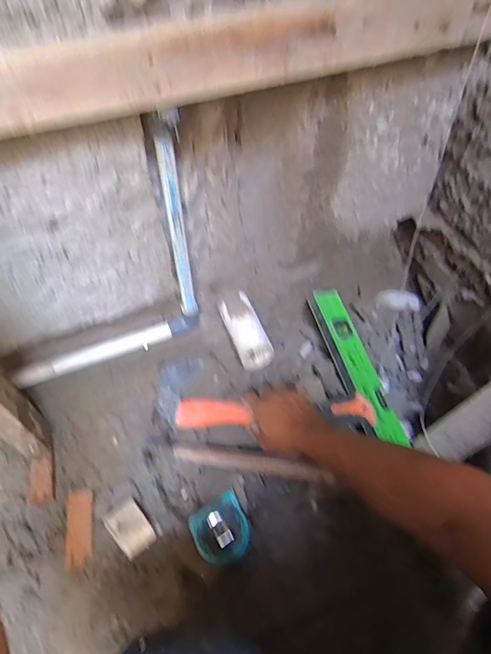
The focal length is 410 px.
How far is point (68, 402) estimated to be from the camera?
76.4 centimetres

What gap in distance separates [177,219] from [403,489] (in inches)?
17.30

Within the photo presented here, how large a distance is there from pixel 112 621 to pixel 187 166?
64.1 cm

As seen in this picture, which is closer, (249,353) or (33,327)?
(33,327)

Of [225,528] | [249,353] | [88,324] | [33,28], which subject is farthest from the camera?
[249,353]

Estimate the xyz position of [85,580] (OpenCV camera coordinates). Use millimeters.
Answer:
(-234, 371, 605)

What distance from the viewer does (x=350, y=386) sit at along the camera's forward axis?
72.0 centimetres

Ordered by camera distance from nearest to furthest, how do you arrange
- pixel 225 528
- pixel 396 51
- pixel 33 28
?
pixel 33 28 → pixel 396 51 → pixel 225 528

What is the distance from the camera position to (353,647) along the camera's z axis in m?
0.589

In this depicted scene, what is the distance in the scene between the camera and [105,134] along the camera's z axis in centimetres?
45.2

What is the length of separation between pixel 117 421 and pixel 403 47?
714mm

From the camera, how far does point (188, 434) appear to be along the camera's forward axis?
717 millimetres

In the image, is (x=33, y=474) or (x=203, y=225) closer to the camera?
(x=203, y=225)

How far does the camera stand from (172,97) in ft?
1.368

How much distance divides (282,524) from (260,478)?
7.8 cm

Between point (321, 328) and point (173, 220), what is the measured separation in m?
0.342

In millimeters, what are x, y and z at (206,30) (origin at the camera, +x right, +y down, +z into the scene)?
(-36, -279, 389)

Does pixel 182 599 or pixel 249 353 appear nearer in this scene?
pixel 182 599

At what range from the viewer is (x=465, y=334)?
740 mm

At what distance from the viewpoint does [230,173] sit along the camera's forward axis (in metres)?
0.593

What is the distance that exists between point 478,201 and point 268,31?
16.17 inches

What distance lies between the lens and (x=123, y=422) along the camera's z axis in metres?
0.763

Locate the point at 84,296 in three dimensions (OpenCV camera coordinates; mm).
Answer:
(-237, -45, 609)
